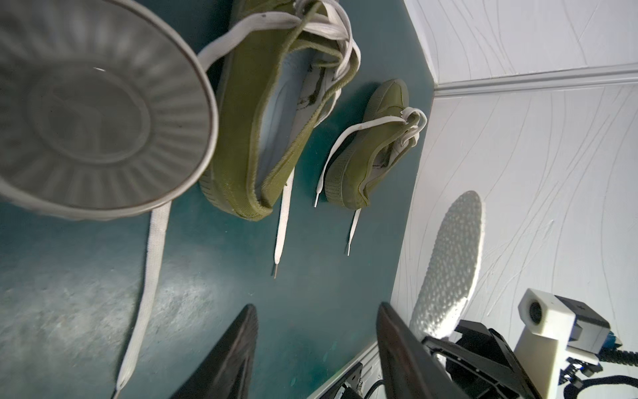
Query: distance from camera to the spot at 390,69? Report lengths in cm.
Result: 43.8
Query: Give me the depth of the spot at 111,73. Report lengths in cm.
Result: 14.1
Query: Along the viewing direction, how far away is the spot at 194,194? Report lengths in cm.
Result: 19.3
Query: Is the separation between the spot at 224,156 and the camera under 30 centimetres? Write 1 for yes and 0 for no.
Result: 1
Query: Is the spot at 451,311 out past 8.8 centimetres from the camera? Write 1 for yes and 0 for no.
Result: 1
